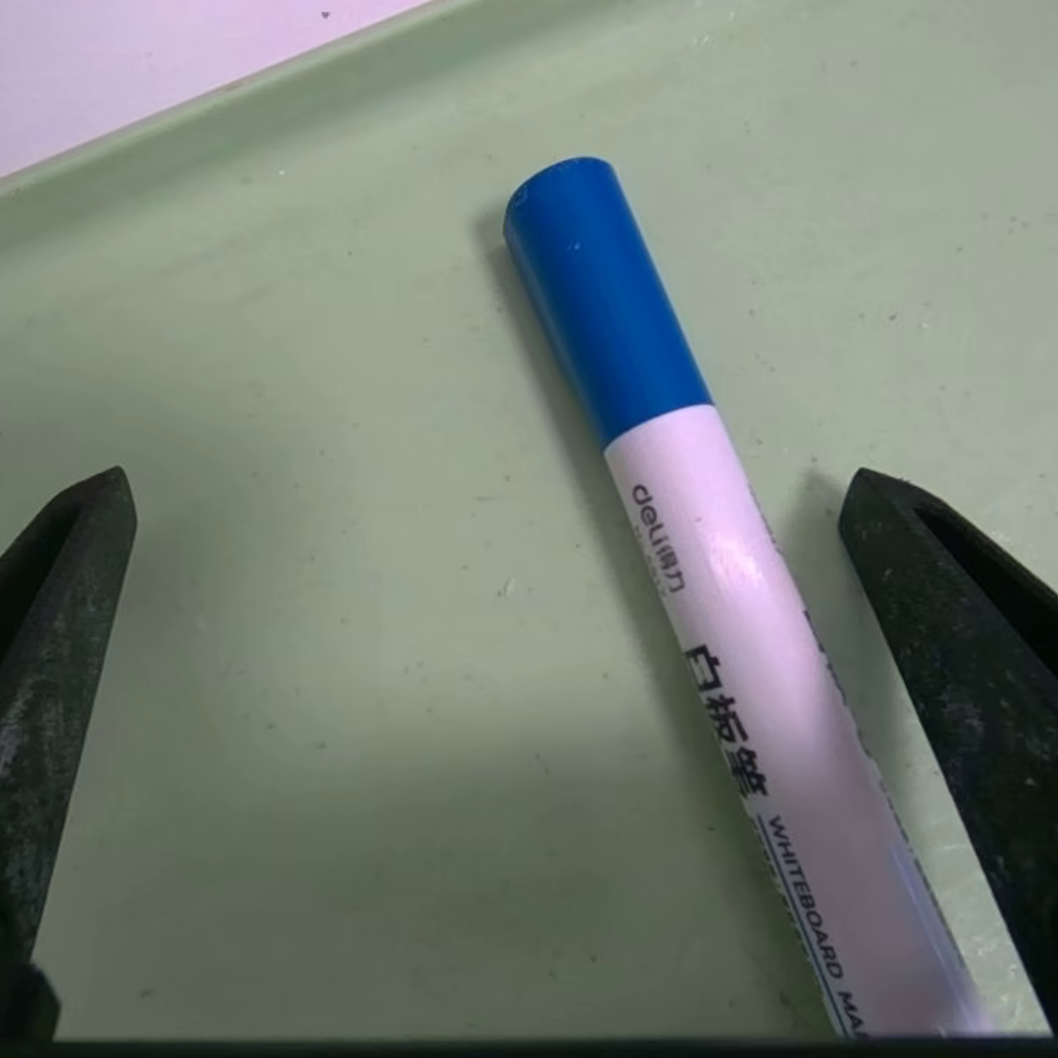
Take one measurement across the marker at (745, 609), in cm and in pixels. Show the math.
Real size ~ 1.4 cm
Endpoints: (680, 638), (794, 588)
Apparent size = sqrt((794 - 680)**2 + (638 - 588)**2) = 124 px
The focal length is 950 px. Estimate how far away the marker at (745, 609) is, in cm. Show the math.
Distance from the camera = focal length * real size / apparent size = 950 * 1.4 / 124 = 10.7 cm
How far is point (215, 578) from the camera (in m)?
0.133
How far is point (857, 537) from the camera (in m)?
0.118
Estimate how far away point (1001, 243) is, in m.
0.131
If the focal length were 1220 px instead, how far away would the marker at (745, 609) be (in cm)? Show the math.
Distance from the camera = focal length * real size / apparent size = 1220 * 1.4 / 124 = 13.8 cm
